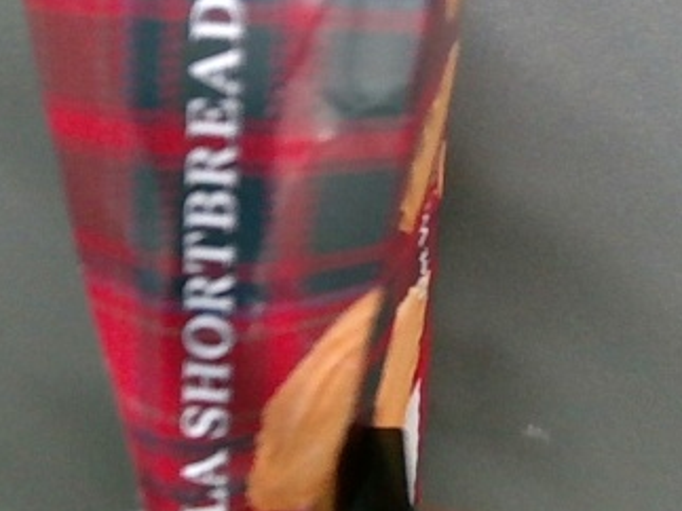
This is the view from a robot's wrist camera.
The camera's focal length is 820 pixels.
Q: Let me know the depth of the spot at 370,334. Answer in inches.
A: 3.4
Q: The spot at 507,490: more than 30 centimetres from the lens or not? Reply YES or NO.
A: NO
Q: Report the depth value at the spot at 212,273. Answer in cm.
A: 7.5
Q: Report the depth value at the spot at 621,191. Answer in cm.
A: 18.2
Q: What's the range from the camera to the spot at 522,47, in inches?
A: 6.8
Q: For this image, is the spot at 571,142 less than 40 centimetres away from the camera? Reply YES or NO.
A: YES
